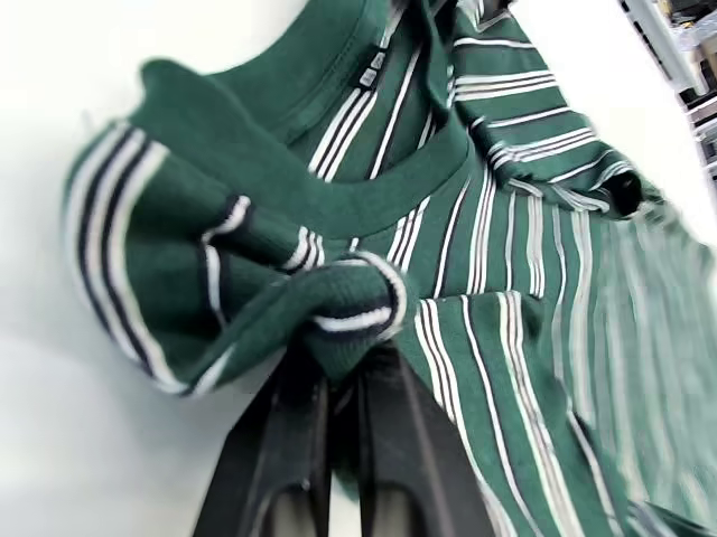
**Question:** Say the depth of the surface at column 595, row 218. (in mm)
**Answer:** about 260mm

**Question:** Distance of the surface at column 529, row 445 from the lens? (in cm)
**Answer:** about 14.6cm

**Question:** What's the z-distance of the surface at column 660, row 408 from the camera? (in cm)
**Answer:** about 24.8cm

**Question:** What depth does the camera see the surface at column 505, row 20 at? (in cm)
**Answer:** about 23.4cm

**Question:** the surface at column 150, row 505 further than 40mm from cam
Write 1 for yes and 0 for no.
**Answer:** 1

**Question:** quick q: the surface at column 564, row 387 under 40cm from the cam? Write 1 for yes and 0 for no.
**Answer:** 1

